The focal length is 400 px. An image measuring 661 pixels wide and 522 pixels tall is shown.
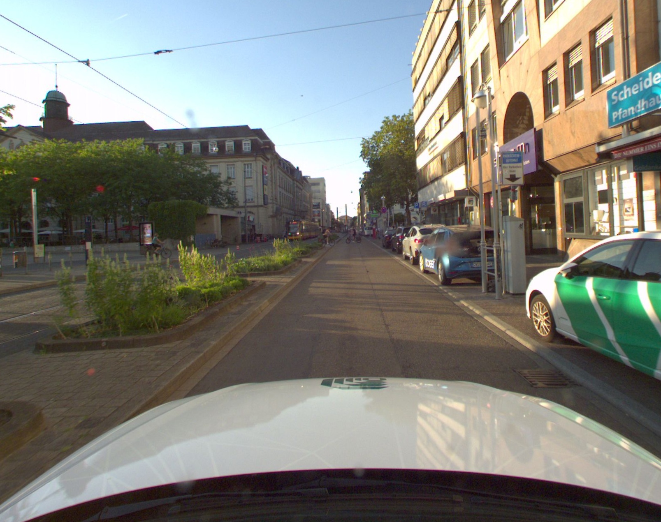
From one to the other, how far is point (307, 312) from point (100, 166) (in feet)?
143

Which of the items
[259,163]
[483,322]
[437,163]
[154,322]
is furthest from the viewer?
[259,163]

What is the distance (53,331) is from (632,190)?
1348 centimetres

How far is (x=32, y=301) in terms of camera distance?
35.3 ft

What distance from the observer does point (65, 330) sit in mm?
6934

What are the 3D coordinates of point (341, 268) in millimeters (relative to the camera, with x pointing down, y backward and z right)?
(260, -15820, 482)

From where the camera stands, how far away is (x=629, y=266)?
3.57 metres

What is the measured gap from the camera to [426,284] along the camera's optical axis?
35.5 ft

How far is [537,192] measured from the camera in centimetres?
1856

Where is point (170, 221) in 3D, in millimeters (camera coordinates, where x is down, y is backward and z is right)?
(-4074, -41009, -16115)

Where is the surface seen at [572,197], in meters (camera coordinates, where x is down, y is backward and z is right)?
(-2.07, -12.76, 8.08)

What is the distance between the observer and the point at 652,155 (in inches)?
325

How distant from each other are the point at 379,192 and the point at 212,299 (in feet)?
157

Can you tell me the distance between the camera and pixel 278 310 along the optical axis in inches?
312

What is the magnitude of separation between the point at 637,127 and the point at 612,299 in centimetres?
770

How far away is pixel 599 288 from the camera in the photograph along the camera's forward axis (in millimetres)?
3907

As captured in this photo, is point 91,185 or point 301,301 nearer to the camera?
point 301,301

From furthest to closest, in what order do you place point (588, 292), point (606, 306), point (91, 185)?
point (91, 185) > point (588, 292) > point (606, 306)

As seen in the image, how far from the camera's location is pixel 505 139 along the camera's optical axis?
1649 cm

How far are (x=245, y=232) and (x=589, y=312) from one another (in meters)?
58.1

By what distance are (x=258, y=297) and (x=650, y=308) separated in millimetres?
6875

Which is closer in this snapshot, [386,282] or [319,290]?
[319,290]
